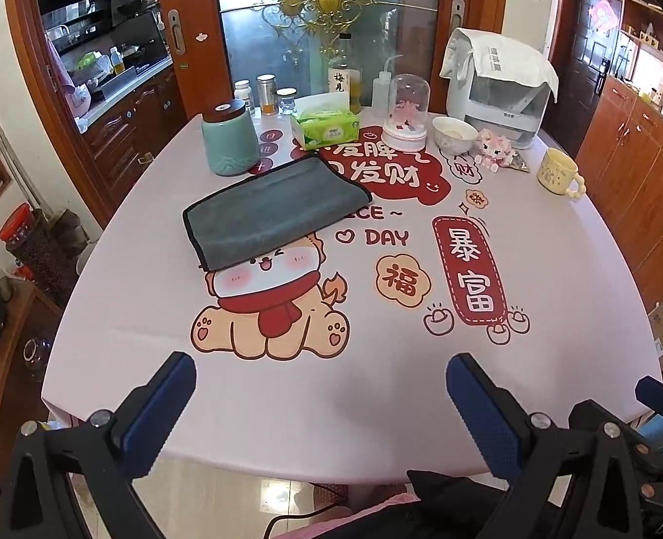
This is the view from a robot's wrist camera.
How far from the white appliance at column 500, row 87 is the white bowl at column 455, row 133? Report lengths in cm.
20.3 cm
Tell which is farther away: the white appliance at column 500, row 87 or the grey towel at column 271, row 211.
The white appliance, it's more distant.
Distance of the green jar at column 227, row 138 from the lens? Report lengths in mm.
Its depth is about 504 mm.
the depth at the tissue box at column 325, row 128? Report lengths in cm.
It's roughly 59.4 cm from the lens.
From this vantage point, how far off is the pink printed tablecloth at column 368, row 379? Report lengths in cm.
Looks like 33.7 cm.
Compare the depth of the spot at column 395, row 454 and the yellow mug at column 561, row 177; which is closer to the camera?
The spot at column 395, row 454 is nearer the lens.
